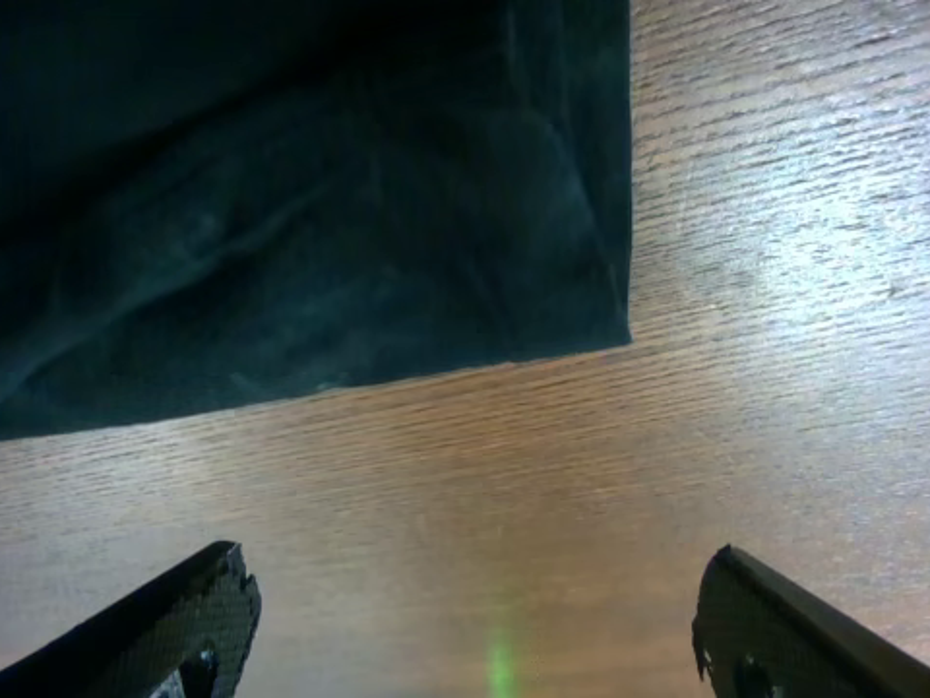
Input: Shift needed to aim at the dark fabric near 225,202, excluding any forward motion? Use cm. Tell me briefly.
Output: Adjust 4.4 cm to the left and 4.8 cm up.
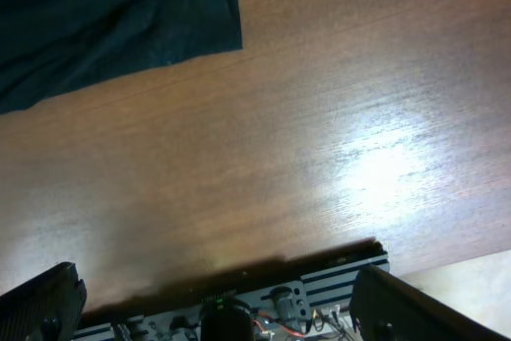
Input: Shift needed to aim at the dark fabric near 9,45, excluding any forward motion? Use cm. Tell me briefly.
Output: Adjust 18.9 cm to the left and 4.9 cm up.
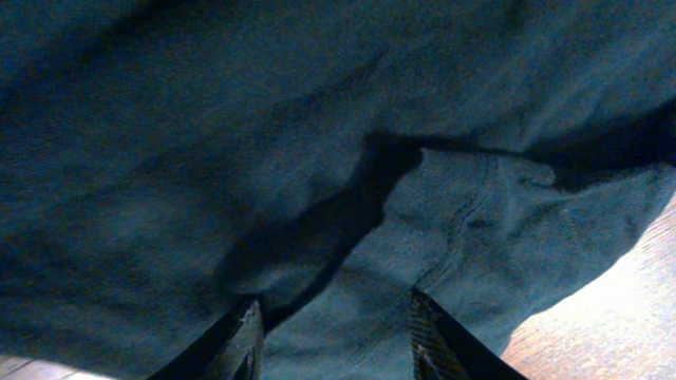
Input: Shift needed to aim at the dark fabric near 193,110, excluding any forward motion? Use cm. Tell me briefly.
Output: Adjust 3.2 cm to the left and 5.4 cm up.
